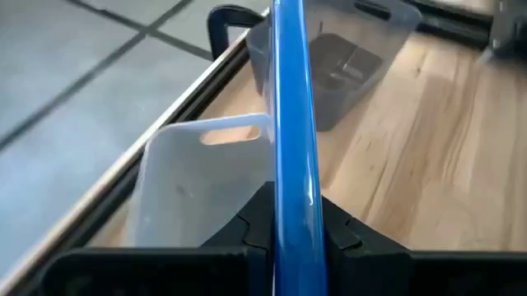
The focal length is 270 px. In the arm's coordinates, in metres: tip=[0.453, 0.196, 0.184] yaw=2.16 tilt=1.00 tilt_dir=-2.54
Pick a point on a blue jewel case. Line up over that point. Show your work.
Blue jewel case: pixel (290, 123)
Spot straight below the gripper: (290, 196)
Error right in the picture ≈ -0.001 m
Error up in the picture ≈ 0.009 m
Picture right, in the arm's axes = (cos(yaw), sin(yaw)) = (cos(2.16), sin(2.16)) = (-0.556, 0.831)
Picture up, in the arm's axes = (-sin(yaw), cos(yaw)) = (-0.831, -0.556)
Move = error right × picture right + error up × picture up = -0.001 × (-0.556, 0.831) + 0.009 × (-0.831, -0.556) = (-0.007, -0.006) m
New position = tip + move = (0.453, 0.196) + (-0.007, -0.006) = (0.446, 0.190) m
Length of the move = √((-0.007)² + (-0.006)²) = 0.009 m
Lined up before the move (within 0.02 m)? 0.009 < 0.02, so yes
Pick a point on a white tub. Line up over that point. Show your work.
White tub: pixel (193, 185)
Spot straight below the gripper: (290, 196)
Error right in the picture ≈ -0.092 m
Error up in the picture ≈ 0.095 m
Picture right, in the arm's axes = (cos(yaw), sin(yaw)) = (cos(2.16), sin(2.16)) = (-0.556, 0.831)
Picture up, in the arm's axes = (-sin(yaw), cos(yaw)) = (-0.831, -0.556)
Move = error right × picture right + error up × picture up = -0.092 × (-0.556, 0.831) + 0.095 × (-0.831, -0.556) = (-0.028, -0.129) m
New position = tip + move = (0.453, 0.196) + (-0.028, -0.129) = (0.425, 0.067) m
Length of the move = √((-0.028)² + (-0.129)²) = 0.132 m
Lined up before the move (within 0.02 m)? 0.132 ≥ 0.02, so no
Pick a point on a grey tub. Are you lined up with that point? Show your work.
Grey tub: pixel (346, 70)
Spot straight below the gripper: (290, 196)
Error right in the picture ≈ 0.103 m
Error up in the picture ≈ 0.275 m
Picture right, in the arm's axes = (cos(yaw), sin(yaw)) = (cos(2.16), sin(2.16)) = (-0.556, 0.831)
Picture up, in the arm's axes = (-sin(yaw), cos(yaw)) = (-0.831, -0.556)
Move = error right × picture right + error up × picture up = 0.103 × (-0.556, 0.831) + 0.275 × (-0.831, -0.556) = (-0.286, -0.067) m
New position = tip + move = (0.453, 0.196) + (-0.286, -0.067) = (0.167, 0.129) m
Length of the move = √((-0.286)² + (-0.067)²) = 0.294 m
Lined up (within 0.02 m)? 0.294 ≥ 0.02, so no
